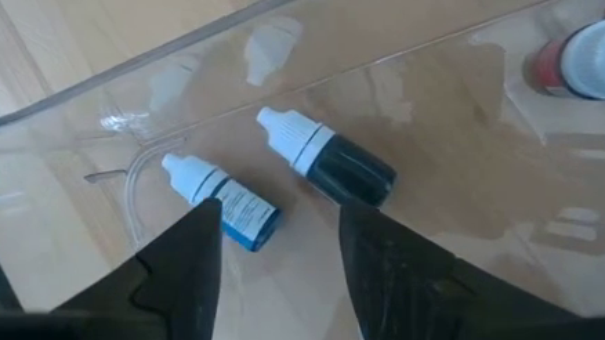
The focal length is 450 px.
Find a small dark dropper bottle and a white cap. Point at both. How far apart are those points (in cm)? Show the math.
Small dark dropper bottle: pixel (340, 167), depth ≈ 13.7 cm
White cap: pixel (300, 137), depth ≈ 14.2 cm
Offset in the image plane ≈ 1.5 cm
Depth offset = 14.2 - 13.7 = 0.5 cm
Distance = √(offset in the image plane² + depth offset²) = √(1.5² + 0.5²) = 1.6 cm
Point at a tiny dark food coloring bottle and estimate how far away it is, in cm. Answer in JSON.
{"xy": [202, 181], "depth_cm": 15.7}
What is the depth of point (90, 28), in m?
0.196
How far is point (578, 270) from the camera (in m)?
0.135
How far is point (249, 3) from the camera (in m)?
0.166
